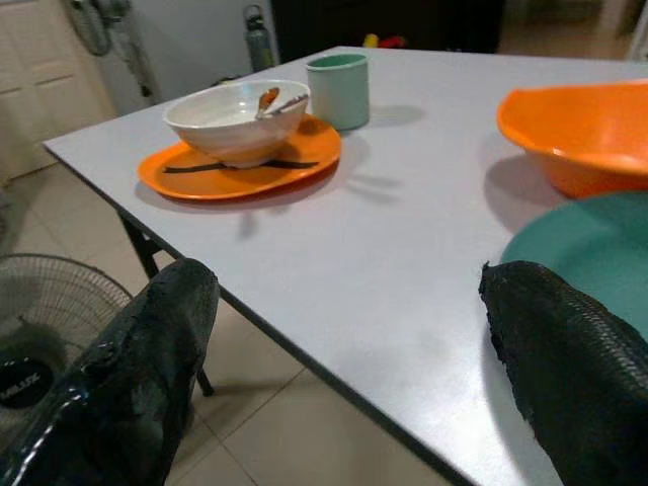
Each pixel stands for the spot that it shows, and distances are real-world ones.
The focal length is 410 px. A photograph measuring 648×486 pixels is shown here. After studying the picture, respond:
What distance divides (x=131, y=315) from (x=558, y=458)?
0.079m

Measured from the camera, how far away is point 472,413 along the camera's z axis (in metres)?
0.197

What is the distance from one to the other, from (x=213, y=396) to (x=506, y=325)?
1015mm

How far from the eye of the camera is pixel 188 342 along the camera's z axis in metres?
0.080

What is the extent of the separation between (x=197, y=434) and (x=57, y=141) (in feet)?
2.195

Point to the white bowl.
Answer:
(235, 120)

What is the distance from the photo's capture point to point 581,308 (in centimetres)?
7.1

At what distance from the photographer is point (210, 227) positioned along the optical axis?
372 millimetres

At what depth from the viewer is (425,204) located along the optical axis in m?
0.357

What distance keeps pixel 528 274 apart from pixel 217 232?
1.023 feet

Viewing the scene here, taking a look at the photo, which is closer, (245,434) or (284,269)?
(284,269)

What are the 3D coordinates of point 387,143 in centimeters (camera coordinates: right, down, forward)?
(7.2, -10.8, 46.7)

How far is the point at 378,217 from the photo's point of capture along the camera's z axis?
13.81 inches

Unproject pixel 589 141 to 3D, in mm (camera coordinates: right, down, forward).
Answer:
(243, -89, 375)

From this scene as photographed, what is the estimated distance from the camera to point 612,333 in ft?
0.213

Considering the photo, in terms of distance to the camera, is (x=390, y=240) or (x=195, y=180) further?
(x=195, y=180)

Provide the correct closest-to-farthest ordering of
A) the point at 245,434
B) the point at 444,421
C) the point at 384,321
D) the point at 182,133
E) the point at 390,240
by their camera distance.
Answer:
the point at 444,421 < the point at 384,321 < the point at 390,240 < the point at 182,133 < the point at 245,434

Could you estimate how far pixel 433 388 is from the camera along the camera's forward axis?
21.1cm
